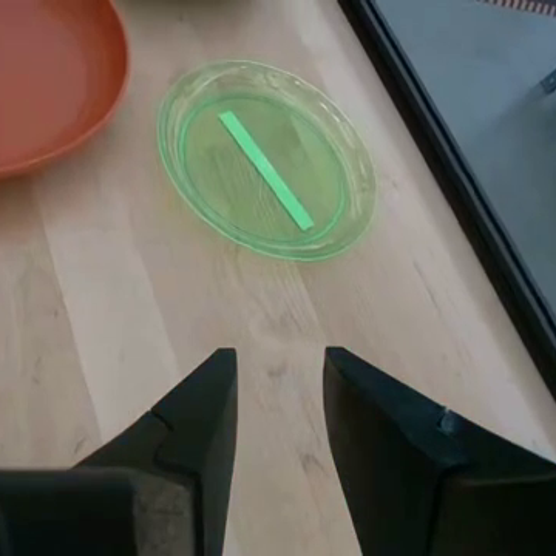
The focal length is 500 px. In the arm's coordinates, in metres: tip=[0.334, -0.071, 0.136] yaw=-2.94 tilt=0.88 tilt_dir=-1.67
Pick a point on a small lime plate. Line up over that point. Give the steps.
Small lime plate: pixel (267, 158)
Where the gripper would land: (145, 457)
Offset right in the image ≈ 0.069 m
Offset up in the image ≈ 0.197 m
Image right, in the arm's axes = (cos(yaw), sin(yaw)) = (cos(-2.94), sin(-2.94)) = (-0.980, -0.200)
Image up, in the arm's axes = (-sin(yaw), cos(yaw)) = (0.200, -0.980)
Move = offset right * image right + offset up * image up = 0.069 * (-0.980, -0.200) + 0.197 * (0.200, -0.980) = (-0.028, -0.207) m
Goal = tip + move = (0.334, -0.071) + (-0.028, -0.207) = (0.306, -0.278) m
Length of the move = sqrt((-0.028)^2 + (-0.207)^2) = 0.209 m
Lined up already (within 0.02 m)? 0.209 >= 0.02, so no
